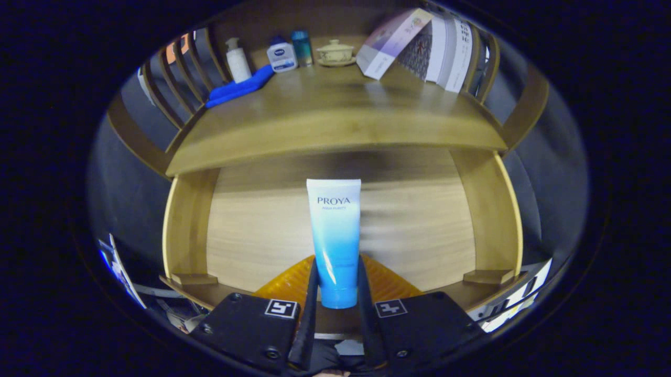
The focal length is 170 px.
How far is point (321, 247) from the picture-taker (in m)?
0.11

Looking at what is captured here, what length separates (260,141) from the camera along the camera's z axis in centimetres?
16.8

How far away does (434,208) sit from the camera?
229mm

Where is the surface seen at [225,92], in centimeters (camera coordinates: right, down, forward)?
(-23.8, -23.6, 22.1)

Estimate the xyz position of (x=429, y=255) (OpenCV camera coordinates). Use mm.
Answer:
(127, 106, 200)

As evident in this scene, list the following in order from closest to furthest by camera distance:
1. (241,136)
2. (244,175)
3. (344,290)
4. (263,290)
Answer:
1. (263,290)
2. (344,290)
3. (241,136)
4. (244,175)

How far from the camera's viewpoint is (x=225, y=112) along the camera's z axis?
21.9cm

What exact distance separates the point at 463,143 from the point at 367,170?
0.15 meters

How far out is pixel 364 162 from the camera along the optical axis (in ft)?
0.88

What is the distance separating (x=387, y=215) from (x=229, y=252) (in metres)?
0.26

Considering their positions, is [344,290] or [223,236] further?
[223,236]

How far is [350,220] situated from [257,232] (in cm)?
19.0

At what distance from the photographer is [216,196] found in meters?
0.26

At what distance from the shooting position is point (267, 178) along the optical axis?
0.27 metres

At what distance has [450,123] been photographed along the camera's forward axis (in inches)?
6.48

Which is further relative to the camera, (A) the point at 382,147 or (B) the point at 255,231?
(B) the point at 255,231

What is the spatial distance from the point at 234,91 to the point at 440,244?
1.588 ft

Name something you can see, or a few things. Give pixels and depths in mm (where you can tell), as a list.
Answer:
- tube (335, 236): 107 mm
- countertop (335, 120): 173 mm
- blue cloth (238, 88): 225 mm
- open drawer (185, 230)
- white jar (282, 55)
- pump bottle (238, 60)
